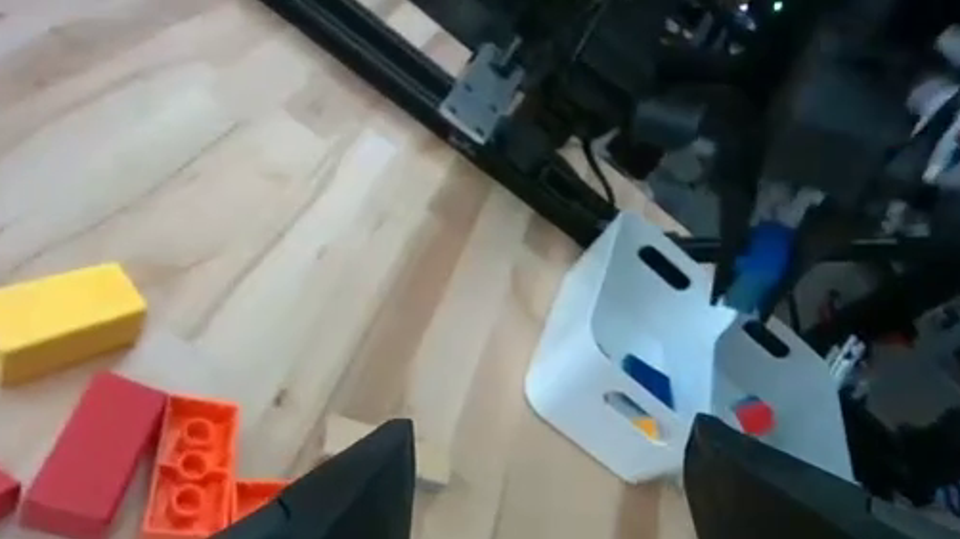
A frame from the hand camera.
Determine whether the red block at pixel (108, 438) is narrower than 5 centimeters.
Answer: yes
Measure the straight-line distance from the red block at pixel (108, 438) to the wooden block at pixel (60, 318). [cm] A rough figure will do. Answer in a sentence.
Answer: As the crow flies, the red block at pixel (108, 438) to the wooden block at pixel (60, 318) is 6 centimeters.
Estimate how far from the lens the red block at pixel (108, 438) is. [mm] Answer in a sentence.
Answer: The camera is separated from the red block at pixel (108, 438) by 249 millimeters.
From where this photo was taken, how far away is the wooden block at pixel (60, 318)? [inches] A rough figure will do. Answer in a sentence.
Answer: The distance from the camera to the wooden block at pixel (60, 318) is 10 inches.
